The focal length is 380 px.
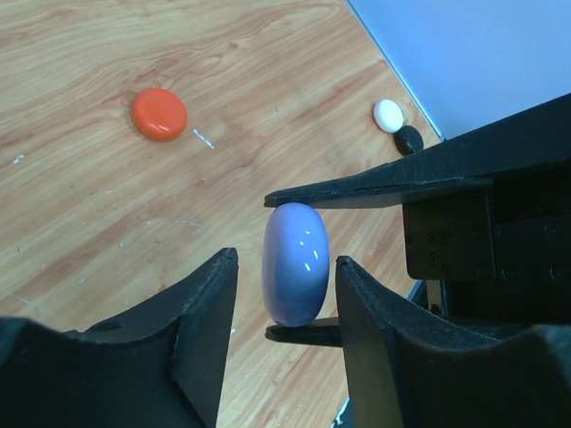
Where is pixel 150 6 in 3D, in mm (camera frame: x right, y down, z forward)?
(-140, -215, 384)

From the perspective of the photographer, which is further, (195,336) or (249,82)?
(249,82)

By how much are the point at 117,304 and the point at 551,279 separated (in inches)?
10.89

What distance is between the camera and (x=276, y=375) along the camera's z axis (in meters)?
0.343

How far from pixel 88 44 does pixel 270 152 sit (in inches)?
7.86

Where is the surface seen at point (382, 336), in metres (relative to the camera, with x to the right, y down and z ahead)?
(0.018, 0.023, 0.070)

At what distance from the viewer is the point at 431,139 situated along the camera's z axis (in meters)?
0.616

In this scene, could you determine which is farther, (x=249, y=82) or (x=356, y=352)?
(x=249, y=82)

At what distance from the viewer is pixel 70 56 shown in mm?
321

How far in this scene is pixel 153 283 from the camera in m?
0.306

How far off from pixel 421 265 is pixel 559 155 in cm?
8.2

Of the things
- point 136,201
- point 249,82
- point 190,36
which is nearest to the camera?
point 136,201

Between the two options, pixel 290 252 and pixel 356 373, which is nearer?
pixel 356 373

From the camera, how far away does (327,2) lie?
0.564 m

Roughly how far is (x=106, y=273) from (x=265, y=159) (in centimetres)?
19.8

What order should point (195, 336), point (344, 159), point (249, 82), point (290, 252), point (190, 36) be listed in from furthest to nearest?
point (344, 159), point (249, 82), point (190, 36), point (290, 252), point (195, 336)

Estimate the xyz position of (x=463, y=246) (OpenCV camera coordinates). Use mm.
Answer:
(77, 14, 161)

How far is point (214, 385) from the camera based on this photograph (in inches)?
4.17

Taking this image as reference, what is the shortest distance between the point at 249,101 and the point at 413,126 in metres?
0.300

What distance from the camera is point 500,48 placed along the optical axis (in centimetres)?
58.0

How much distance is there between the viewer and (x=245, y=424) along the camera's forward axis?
314 mm

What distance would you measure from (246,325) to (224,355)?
8.96 inches

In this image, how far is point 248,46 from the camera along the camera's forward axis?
44.4 cm
